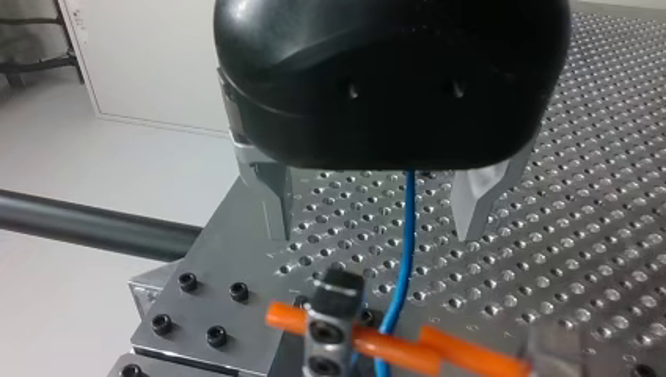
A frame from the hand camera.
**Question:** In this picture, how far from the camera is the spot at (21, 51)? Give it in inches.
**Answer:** 70.0 in.

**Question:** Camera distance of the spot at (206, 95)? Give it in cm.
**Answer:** 154.5 cm.

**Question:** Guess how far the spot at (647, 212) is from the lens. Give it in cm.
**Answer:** 34.4 cm.

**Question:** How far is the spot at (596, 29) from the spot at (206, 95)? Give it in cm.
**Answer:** 119.2 cm.

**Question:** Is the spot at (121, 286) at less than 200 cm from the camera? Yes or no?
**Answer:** Yes.

